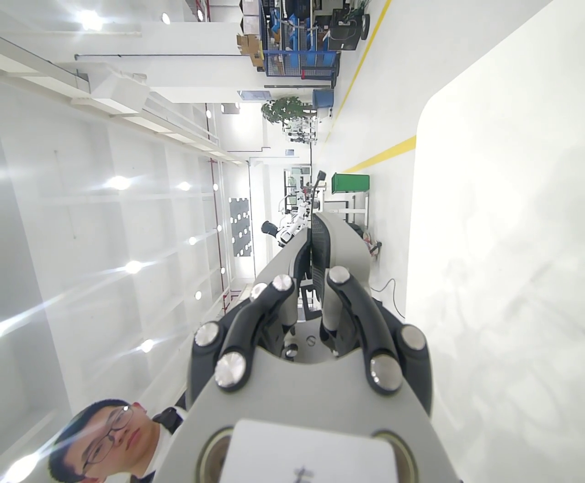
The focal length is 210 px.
<question>Now determine: point (104, 354) or point (161, 124), which is farther from the camera?</question>
<answer>point (161, 124)</answer>
<question>Checking: how far is point (236, 15) from my camera right now (m)?</question>
<answer>5.01 m</answer>
<question>Estimate the distance from the camera to point (403, 115). Measure in m.</question>
<answer>1.74 m</answer>
<question>How much distance separates the camera from point (166, 274) (m)?</question>
<answer>4.83 m</answer>
<question>How far does point (177, 249) sit from point (166, 274) (m)?</question>
<answer>0.66 m</answer>
<question>Is the camera more than 2 m away from point (137, 15)?</question>
<answer>yep</answer>
<question>Depth to point (177, 249), please. Measure in m.</question>
<answer>5.18 m</answer>
